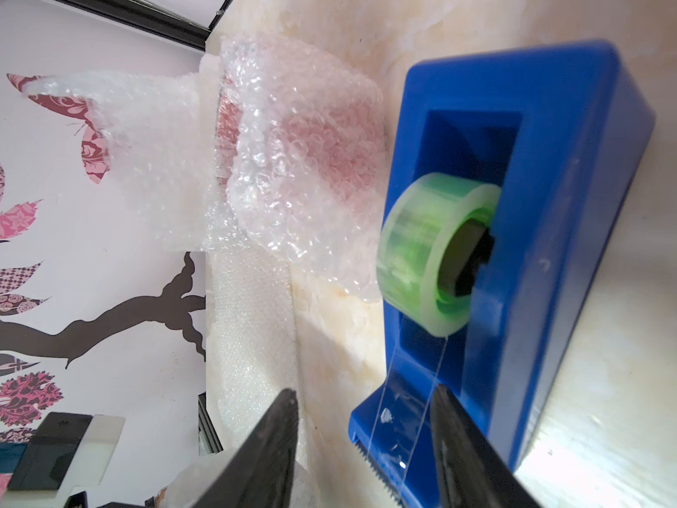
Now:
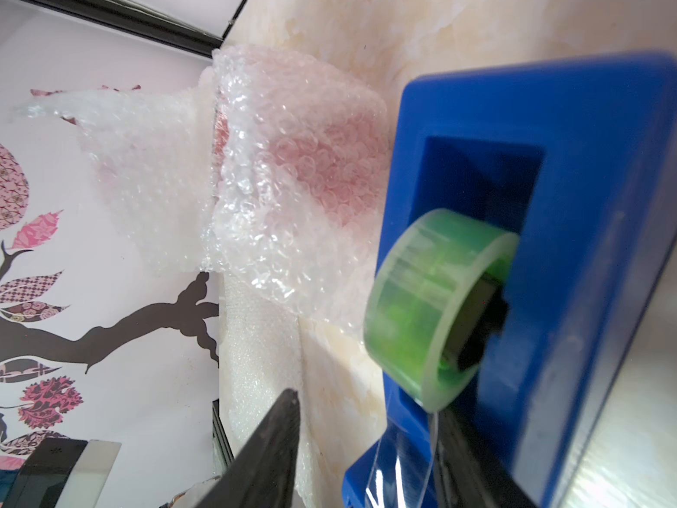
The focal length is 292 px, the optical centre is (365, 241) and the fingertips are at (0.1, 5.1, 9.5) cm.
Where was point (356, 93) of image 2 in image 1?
[357, 80]
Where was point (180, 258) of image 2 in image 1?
[184, 236]
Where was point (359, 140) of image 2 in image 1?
[358, 123]
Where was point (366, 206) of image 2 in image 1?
[364, 184]
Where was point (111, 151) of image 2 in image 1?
[124, 129]
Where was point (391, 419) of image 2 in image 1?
[393, 366]
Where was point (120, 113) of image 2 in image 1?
[133, 93]
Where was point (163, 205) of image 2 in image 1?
[169, 185]
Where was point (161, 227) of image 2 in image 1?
[167, 206]
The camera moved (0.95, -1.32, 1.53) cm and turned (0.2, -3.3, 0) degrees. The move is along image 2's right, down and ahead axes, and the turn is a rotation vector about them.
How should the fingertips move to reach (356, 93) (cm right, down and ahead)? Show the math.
In image 1: (357, 80)
Lens distortion: small
Without the rotation = (357, 80) rotated by (-0.2, 3.3, 0) degrees = (374, 81)
Parallax in x = 374 - 356 = 18 px
Pixels from centre = 374 - 365 = 9 px
Depth = (focal length × move right - pixels from centre × move ahead) / parallax = (292 × 0.95 - 9 × 1.53) / 18 = (277.4 - 13.77) / 18 = 263.63 / 18 = 14.6 cm
Right of the camera ≈ -0.4 cm
Down from the camera ≈ -6.9 cm
From the fingertips = (right, down, depth) - fingertips = (-0.4, -6.9, 14.6) - (0.1, 5.1, 9.5) = (-0.5, -12.0, 5.1) cm
Between the fingers? no
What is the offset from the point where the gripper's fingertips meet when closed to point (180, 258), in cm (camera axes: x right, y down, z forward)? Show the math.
In image 1: (184, 236)
Lens distortion: small
Without the rotation = (184, 236) rotated by (-0.2, 3.3, 0) degrees = (207, 237)
Parallax in x = 207 - 180 = 27 px
Pixels from centre = 207 - 365 = -158 px
Depth = (focal length × move right - pixels from centre × move ahead) / parallax = (292 × 0.95 - (-158) × 1.53) / 27 = (277.4 - (-241.74)) / 27 = 519.14 / 27 = 19.2 cm
Right of the camera = (x - centre x) × depth / focal length = (180 - 365) × 19.2 / 292 = -12.2 cm
Down from the camera = (y - centre y) × depth / focal length = (258 - 241) × 19.2 / 292 = 1.1 cm
From the fingertips = (right, down, depth) - fingertips = (-12.2, 1.1, 19.2) - (0.1, 5.1, 9.5) = (-12.3, -4.0, 9.7) cm
Between the fingers? no
